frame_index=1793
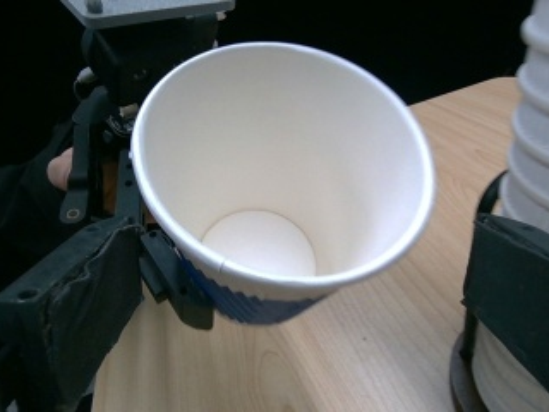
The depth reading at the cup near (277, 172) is 142 mm.
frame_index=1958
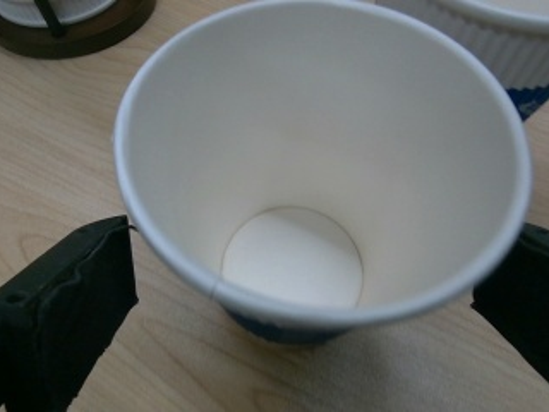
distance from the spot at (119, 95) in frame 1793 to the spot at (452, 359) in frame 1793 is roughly 232 mm
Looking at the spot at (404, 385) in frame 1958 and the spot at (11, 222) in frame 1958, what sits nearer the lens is the spot at (404, 385) in frame 1958.
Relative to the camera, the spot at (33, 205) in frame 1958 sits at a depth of 167 mm.
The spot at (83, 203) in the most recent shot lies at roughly 168 mm from the camera.
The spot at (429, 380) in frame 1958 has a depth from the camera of 135 mm.
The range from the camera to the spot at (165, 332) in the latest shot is 141 mm.
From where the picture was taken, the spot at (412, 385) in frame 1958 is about 134 mm away.
